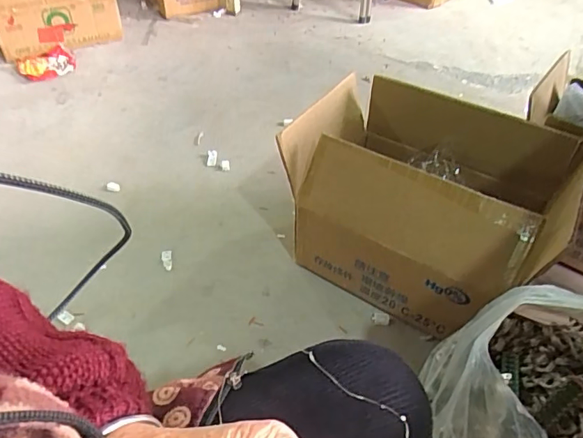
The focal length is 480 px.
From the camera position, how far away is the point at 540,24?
5.836ft

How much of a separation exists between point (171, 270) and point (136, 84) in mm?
782

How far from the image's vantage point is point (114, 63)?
5.267ft

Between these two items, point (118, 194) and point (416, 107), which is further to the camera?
point (118, 194)

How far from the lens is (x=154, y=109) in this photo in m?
1.42

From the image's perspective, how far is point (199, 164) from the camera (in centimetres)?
124.8

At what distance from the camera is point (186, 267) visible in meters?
1.00

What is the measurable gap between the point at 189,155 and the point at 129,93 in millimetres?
380

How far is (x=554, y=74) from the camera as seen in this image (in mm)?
993

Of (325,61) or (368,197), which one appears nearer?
(368,197)

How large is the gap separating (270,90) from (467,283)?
37.75 inches

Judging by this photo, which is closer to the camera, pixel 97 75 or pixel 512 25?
pixel 97 75

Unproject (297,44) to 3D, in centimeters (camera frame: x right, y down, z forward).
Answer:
(1.8, -60.8, 166.9)

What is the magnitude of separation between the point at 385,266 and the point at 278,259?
25.9cm

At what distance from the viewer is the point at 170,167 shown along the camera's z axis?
123.9 cm

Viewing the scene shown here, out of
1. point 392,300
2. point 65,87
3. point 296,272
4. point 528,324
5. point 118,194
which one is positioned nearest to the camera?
point 528,324

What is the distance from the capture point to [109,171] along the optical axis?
1.22 meters

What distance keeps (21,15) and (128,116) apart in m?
0.62

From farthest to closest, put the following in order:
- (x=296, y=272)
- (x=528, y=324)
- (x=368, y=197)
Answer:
(x=296, y=272) → (x=368, y=197) → (x=528, y=324)

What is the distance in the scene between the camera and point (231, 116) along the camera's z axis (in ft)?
4.59

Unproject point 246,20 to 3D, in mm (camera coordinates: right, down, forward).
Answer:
(-183, -795, 1908)

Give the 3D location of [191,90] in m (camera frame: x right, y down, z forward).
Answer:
(-0.313, -0.403, 1.483)

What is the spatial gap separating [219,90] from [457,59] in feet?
2.66
